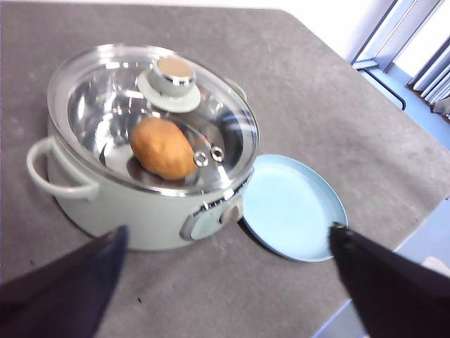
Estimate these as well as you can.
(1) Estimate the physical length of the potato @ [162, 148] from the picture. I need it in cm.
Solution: About 9.3 cm, I think.
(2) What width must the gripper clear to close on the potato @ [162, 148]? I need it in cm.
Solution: 6.5 cm wide.
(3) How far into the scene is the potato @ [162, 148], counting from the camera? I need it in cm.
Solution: Somewhere near 38.8 cm.
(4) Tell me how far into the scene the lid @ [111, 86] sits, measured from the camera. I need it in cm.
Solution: Roughly 41.8 cm from the viewpoint.
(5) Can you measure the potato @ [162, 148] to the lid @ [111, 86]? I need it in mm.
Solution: About 114 mm.
